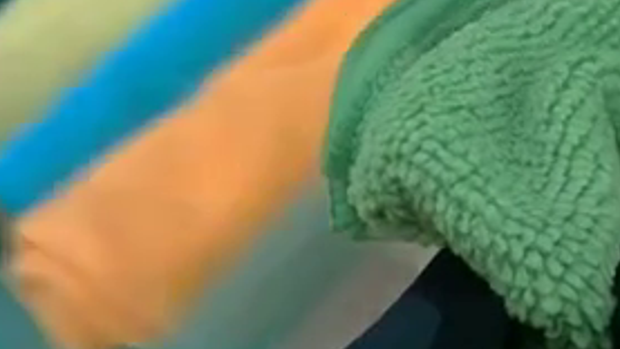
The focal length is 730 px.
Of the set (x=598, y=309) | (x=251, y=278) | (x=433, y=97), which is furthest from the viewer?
(x=251, y=278)

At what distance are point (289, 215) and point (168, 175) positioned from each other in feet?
0.11

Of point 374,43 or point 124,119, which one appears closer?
point 374,43

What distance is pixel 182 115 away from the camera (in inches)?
8.72

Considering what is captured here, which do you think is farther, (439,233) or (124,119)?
(124,119)

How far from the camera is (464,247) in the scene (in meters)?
0.08

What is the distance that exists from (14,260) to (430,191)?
0.15 m

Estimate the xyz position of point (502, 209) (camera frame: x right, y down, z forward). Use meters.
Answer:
(0.021, 0.004, 0.079)

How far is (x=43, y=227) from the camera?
0.677 ft

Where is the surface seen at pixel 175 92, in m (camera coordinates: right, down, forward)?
(-0.040, -0.026, 0.236)

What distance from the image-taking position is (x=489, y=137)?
3.43 inches

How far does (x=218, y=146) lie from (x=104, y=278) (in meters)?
0.04

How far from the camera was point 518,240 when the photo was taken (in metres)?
0.08

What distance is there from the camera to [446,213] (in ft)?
0.27

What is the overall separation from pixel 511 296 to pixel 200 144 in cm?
14.8

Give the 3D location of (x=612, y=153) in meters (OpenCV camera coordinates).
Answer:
(0.037, -0.002, 0.085)

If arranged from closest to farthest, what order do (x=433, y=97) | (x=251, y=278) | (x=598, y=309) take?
(x=598, y=309) < (x=433, y=97) < (x=251, y=278)

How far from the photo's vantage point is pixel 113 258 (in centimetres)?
19.7

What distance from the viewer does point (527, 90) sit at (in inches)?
3.66

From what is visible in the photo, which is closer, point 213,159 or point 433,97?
point 433,97

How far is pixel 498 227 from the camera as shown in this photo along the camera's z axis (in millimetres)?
77

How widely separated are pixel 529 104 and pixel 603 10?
2.1 cm
